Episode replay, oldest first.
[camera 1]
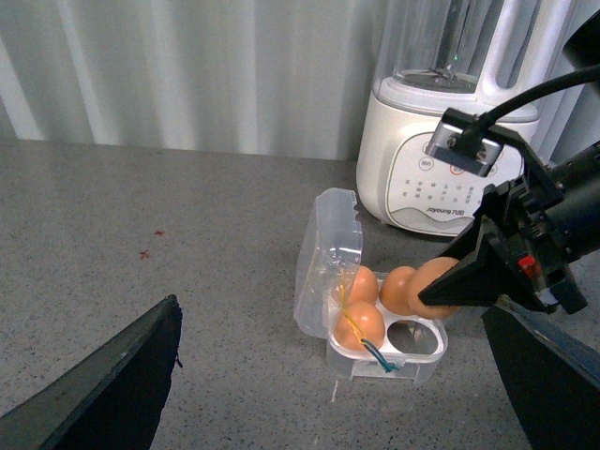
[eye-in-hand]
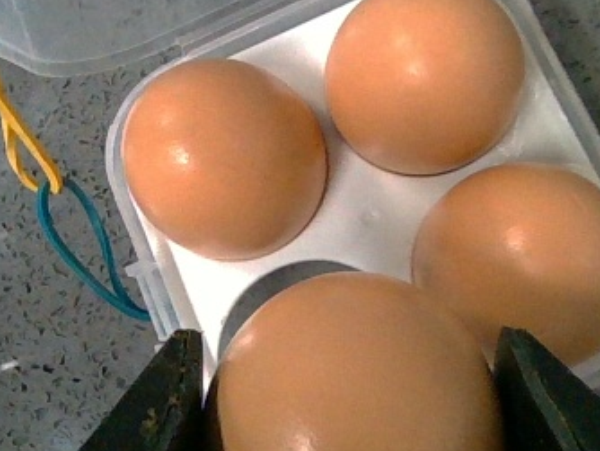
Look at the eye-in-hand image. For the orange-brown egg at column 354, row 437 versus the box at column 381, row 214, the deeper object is the box.
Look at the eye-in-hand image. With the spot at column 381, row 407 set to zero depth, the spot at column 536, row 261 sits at 0.040 metres.
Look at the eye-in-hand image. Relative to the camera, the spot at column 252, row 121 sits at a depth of 0.132 metres.
